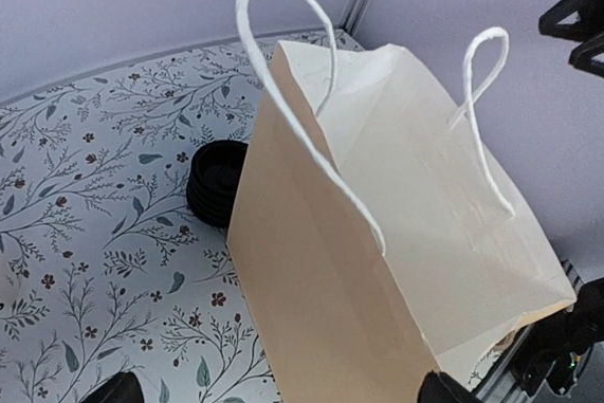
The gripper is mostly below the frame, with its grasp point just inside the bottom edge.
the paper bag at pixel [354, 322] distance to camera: 19.0 centimetres.
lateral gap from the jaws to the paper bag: 4.0 centimetres right.
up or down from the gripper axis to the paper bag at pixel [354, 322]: Down.
